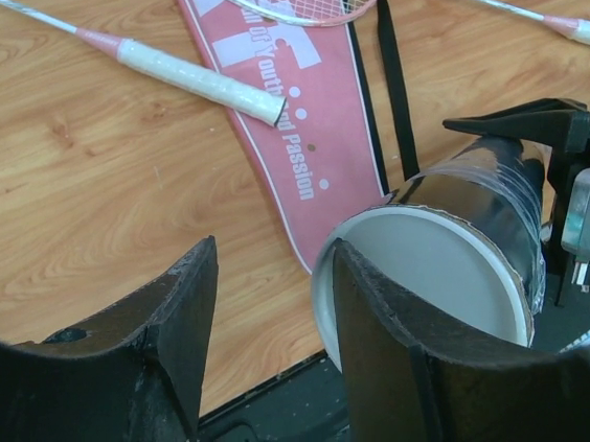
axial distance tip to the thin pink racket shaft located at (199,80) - 0.267 meters
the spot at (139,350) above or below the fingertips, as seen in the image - below
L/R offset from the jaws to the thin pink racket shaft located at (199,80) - left: 0.075 meters
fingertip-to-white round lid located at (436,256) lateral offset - right: 0.052 meters
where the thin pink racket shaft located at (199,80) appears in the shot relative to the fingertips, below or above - above
